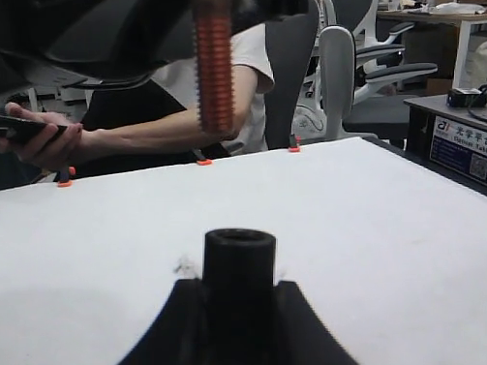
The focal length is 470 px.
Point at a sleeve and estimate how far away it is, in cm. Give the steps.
Location: (238, 270)
Edge pixels: (205, 304), (273, 307)
Span in pixels = sqrt((273 - 205)^2 + (307 - 304)^2) = 68 px
True span ≈ 1.5 cm
Depth = focal length * true span / span in pixels = 470 * 1.5 / 68 = 10.4 cm
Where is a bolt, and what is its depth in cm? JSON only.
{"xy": [214, 57], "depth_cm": 9.1}
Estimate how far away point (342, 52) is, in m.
1.19
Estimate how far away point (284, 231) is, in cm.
49.5
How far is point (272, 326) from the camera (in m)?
0.10
